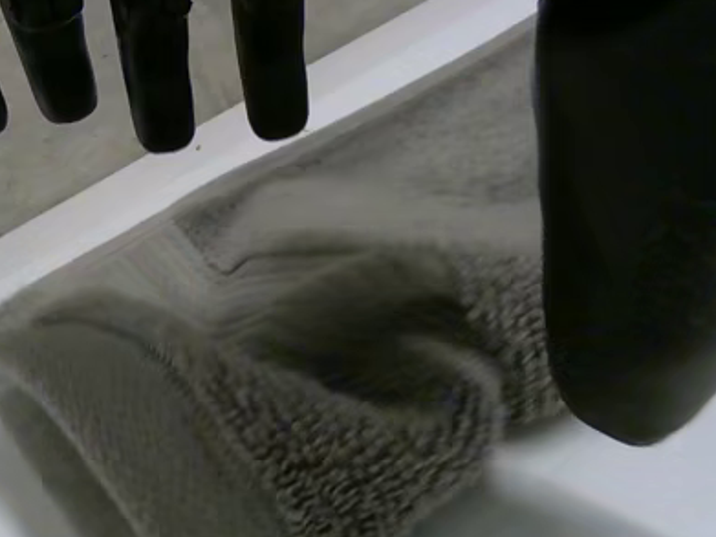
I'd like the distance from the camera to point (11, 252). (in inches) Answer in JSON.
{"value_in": 20.6}
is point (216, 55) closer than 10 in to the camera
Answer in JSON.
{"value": false}
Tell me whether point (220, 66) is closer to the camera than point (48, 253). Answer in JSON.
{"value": false}
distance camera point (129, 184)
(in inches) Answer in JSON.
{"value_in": 22.4}
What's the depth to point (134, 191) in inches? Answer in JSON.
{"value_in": 21.8}
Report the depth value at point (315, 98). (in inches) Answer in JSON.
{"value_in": 23.5}
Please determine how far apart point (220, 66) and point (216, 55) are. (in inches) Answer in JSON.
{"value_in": 0.4}
